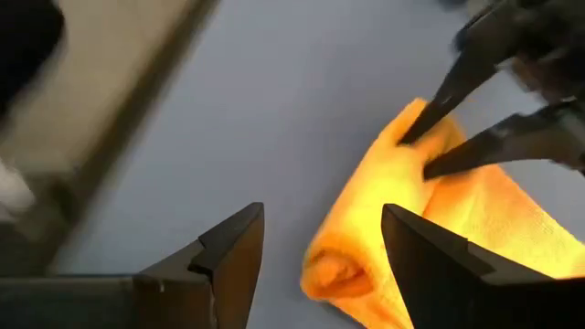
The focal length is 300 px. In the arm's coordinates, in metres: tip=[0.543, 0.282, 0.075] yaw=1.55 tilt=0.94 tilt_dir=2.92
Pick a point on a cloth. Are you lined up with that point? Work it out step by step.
Cloth: pixel (473, 201)
Spot straight below the gripper: (276, 261)
Error right in the picture ~ 0.144 m
Error up in the picture ~ 0.051 m
Picture right, in the arm's axes = (cos(yaw), sin(yaw)) = (cos(1.55), sin(1.55)) = (0.021, 1.000)
Picture up, in the arm's axes = (-sin(yaw), cos(yaw)) = (-1.000, 0.021)
Move = error right * picture right + error up * picture up = 0.144 * (0.021, 1.000) + 0.051 * (-1.000, 0.021) = (-0.048, 0.145) m
Goal = tip + move = (0.543, 0.282) + (-0.048, 0.145) = (0.495, 0.427) m
Distance to move = sqrt((-0.048)**2 + 0.145**2) = 0.153 m
Lined up (within 0.02 m)? 0.153 >= 0.02, so no
